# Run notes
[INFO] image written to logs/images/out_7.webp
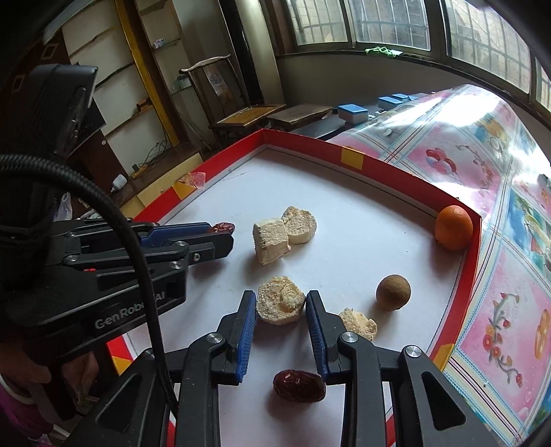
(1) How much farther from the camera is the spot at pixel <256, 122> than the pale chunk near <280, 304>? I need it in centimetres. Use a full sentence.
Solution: The depth gap between the pale chunk near <280, 304> and the farther spot at pixel <256, 122> is 106.0 cm.
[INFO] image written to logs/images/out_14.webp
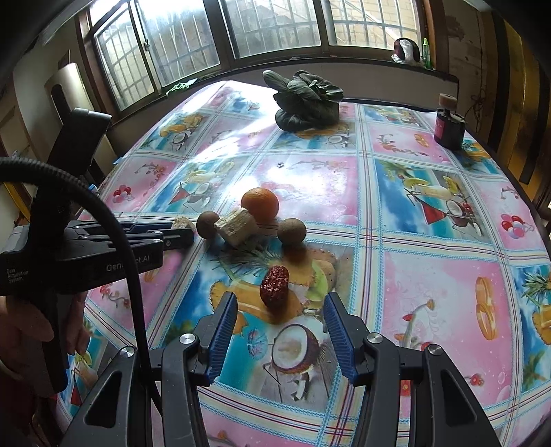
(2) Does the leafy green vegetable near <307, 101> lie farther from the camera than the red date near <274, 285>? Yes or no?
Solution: Yes
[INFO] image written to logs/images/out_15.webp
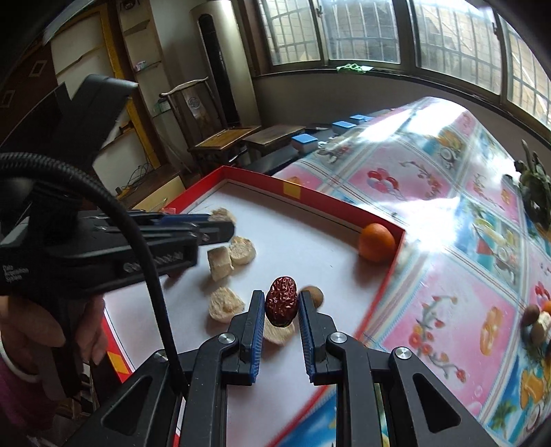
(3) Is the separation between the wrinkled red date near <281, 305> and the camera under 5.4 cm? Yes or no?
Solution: No
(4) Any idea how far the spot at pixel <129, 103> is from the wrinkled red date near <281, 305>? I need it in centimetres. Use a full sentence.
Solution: Measured in 3D, the distance from the spot at pixel <129, 103> to the wrinkled red date near <281, 305> is 190.2 cm.
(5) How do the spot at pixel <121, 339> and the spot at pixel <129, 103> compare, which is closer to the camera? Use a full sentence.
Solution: Of the spot at pixel <121, 339> and the spot at pixel <129, 103>, the lower depth value goes to the spot at pixel <121, 339>.
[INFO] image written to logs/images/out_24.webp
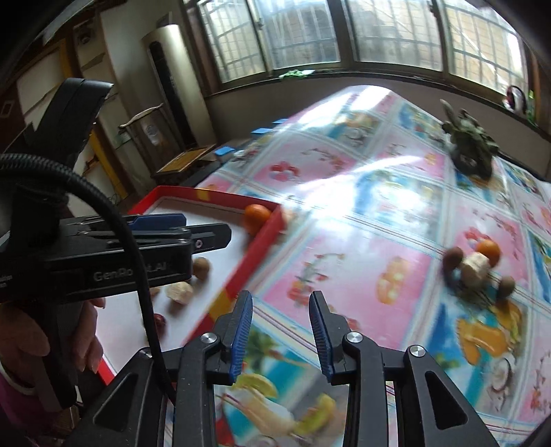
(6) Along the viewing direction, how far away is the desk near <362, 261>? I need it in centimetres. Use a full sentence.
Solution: The depth of the desk near <362, 261> is 19.4 cm.
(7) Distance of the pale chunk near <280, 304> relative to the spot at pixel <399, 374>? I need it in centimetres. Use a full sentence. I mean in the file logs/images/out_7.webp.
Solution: The distance of the spot at pixel <399, 374> from the pale chunk near <280, 304> is about 7.3 cm.
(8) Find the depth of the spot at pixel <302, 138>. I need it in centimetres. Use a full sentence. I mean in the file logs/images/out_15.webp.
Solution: Along the camera's viewing axis, the spot at pixel <302, 138> is 32.4 cm out.
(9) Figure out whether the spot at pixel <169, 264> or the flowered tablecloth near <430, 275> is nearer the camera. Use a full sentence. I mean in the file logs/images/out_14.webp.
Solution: Of the flowered tablecloth near <430, 275> and the spot at pixel <169, 264>, nearest the camera position is the flowered tablecloth near <430, 275>.
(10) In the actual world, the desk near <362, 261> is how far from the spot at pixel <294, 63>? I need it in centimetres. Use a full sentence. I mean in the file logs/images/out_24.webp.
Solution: The straight-line distance between the desk near <362, 261> and the spot at pixel <294, 63> is 171.1 cm.
